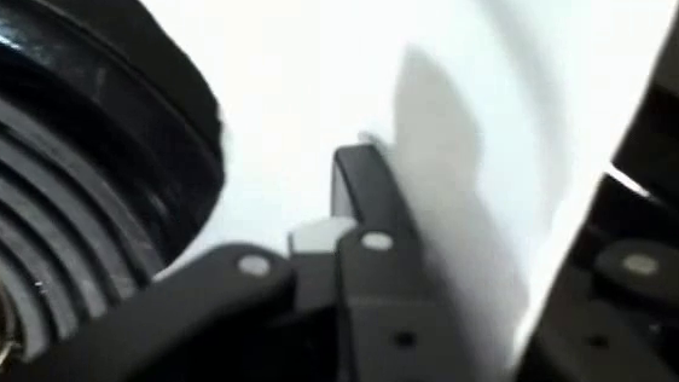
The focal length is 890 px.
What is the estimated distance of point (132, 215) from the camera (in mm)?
240

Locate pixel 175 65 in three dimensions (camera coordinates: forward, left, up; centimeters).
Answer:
(22.5, 4.2, 3.2)

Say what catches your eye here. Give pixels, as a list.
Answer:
- white sheet (272, 4)

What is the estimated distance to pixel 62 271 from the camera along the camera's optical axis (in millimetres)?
255

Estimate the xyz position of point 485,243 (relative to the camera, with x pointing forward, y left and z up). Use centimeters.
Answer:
(12.8, -2.0, -0.7)

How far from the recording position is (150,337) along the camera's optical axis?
10.4 cm

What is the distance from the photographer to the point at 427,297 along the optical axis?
0.111 m

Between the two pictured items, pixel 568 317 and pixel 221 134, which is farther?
pixel 221 134

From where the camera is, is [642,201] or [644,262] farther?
[642,201]

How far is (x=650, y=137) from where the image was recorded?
0.226 meters

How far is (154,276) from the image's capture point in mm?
249

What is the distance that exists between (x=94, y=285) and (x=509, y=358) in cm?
16.7

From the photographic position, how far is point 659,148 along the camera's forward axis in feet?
0.743

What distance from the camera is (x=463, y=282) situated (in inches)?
4.97

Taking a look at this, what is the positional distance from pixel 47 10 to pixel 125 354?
0.479ft

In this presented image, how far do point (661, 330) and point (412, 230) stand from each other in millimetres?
34

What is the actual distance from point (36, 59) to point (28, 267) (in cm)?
6.7
